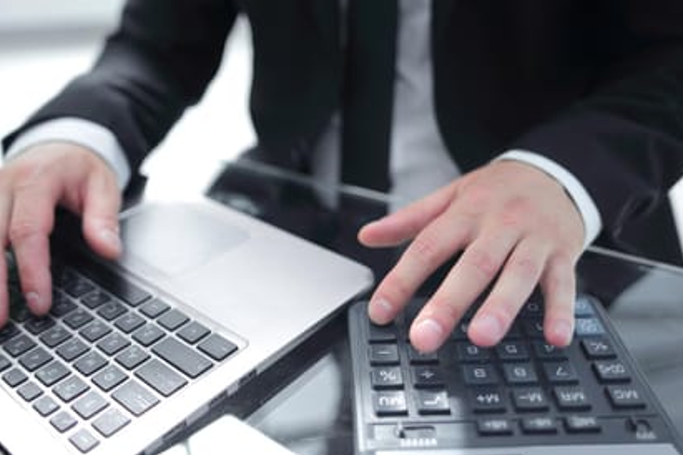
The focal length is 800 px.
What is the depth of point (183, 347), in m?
0.420
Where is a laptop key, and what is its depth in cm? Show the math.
Location: (181, 357)
Edge pixels: (157, 344), (206, 369)
Size in pixels = √((206 − 157)² + (369 − 344)²) = 55 px
Real size ≈ 2.9 cm
Distance from the camera = focal length × real size / size in pixels = 800 × 2.9 / 55 = 42.2 cm
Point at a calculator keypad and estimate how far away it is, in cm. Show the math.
Location: (504, 382)
Edge pixels: (358, 372), (647, 389)
Size in pixels = √((647 − 358)² + (389 − 372)²) = 289 px
Real size ≈ 13.9 cm
Distance from the camera = focal length × real size / size in pixels = 800 × 13.9 / 289 = 38.5 cm
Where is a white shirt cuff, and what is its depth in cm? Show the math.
Location: (80, 138)
Edge pixels: (24, 132), (125, 155)
Size in pixels = √((125 − 24)² + (155 − 132)²) = 104 px
Real size ≈ 7.9 cm
Distance from the camera = focal length × real size / size in pixels = 800 × 7.9 / 104 = 60.8 cm
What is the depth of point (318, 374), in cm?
43.4
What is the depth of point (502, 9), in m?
0.641
